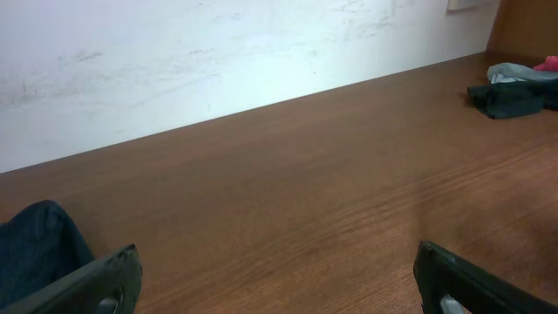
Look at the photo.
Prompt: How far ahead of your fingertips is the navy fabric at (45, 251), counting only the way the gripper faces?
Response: 143 millimeters

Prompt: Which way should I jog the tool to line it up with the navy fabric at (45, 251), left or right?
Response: Left

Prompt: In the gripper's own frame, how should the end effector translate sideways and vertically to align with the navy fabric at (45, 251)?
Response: Left by 240 millimeters, down by 140 millimeters

